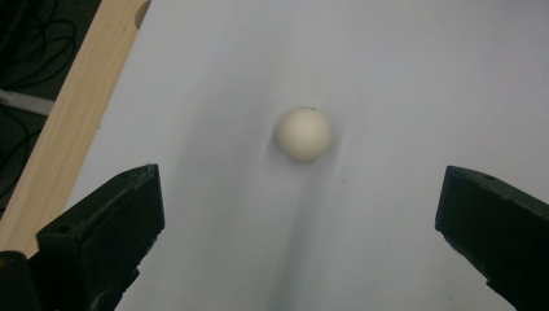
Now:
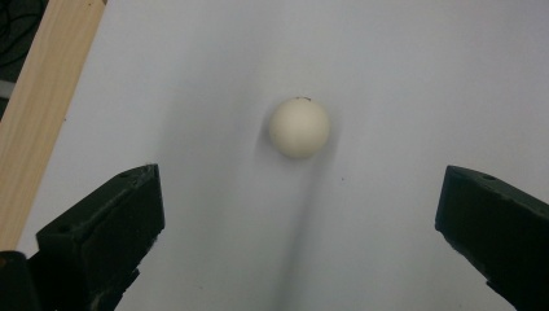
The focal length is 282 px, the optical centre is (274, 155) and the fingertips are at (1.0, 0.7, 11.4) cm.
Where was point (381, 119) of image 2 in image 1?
[380, 127]
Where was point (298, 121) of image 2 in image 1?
[302, 129]
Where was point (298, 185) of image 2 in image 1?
[302, 187]
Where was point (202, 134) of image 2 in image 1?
[217, 141]
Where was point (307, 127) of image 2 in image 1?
[311, 134]
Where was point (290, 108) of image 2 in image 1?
[296, 117]
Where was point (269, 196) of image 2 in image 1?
[276, 196]
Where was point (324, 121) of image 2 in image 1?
[326, 128]
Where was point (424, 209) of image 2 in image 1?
[424, 210]
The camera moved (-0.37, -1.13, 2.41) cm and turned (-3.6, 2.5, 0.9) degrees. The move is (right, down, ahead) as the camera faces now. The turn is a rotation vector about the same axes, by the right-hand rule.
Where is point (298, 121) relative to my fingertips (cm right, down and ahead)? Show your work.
Same point in image 1: (302, 129)
Lens distortion: small, but the shift is too small to rely on once the turn is undone
Depth ≈ 17.4 cm
Right of the camera = (x − centre x) × depth / focal length = (298 − 274) × 17.4 / 282 = 1.5 cm
Down from the camera = (y − centre y) × depth / focal length = (121 − 155) × 17.4 / 282 = -2.1 cm
Offset = (right, down, depth) − fingertips = (1.5, -2.1, 17.4) − (1.0, 0.7, 11.4) = (0.5, -2.8, 6.0) cm
If I closed now, would that point be between the fingertips? no
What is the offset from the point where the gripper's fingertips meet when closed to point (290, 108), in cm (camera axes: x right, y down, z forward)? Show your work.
Same point in image 1: (296, 117)
Lens distortion: small
Corrected for the turn = (296, 117) rotated by (3.6, -2.5, -0.9) degrees = (283, 99)
Disparity in y = 99 − 108 = -9 px, too small to triangulate
Depth ≈ 17.7 cm
Right of the camera = (x − centre x) × depth / focal length = (290 − 274) × 17.7 / 282 = 1.0 cm
Down from the camera = (y − centre y) × depth / focal length = (108 − 155) × 17.7 / 282 = -2.9 cm
Offset = (right, down, depth) − fingertips = (1.0, -2.9, 17.7) − (1.0, 0.7, 11.4) = (0.0, -3.6, 6.3) cm
If I closed now, would that point be between the fingertips? no
